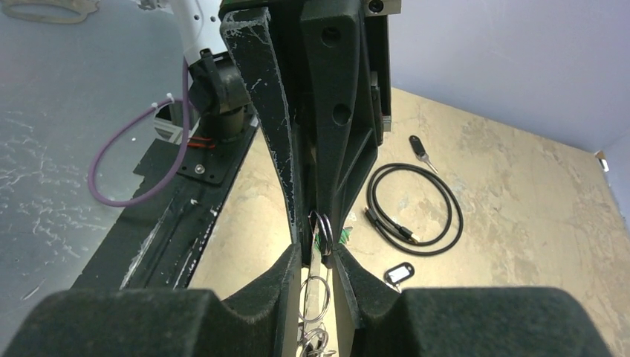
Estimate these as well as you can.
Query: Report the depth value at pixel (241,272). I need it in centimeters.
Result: 40.1 cm.
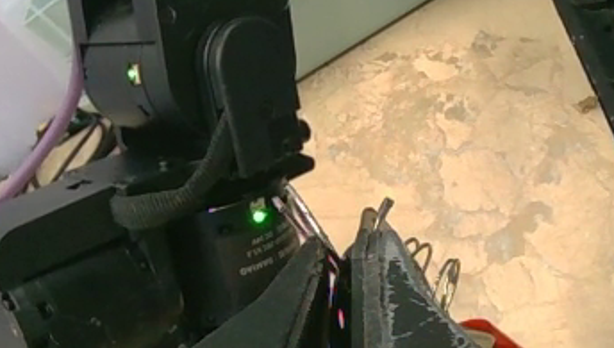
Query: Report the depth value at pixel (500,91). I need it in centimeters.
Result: 53.3 cm.
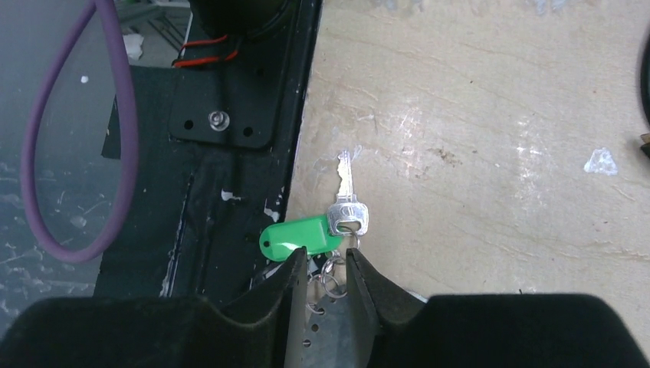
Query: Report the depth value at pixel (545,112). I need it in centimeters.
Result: 19.8 cm.
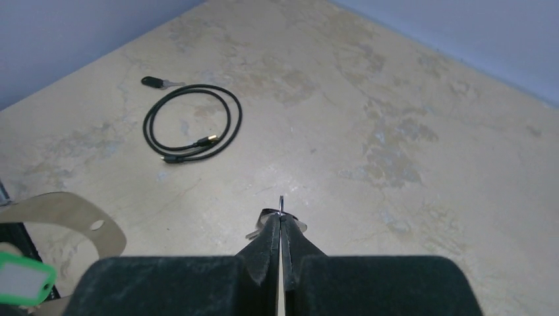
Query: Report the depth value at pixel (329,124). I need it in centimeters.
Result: 46.7 cm.
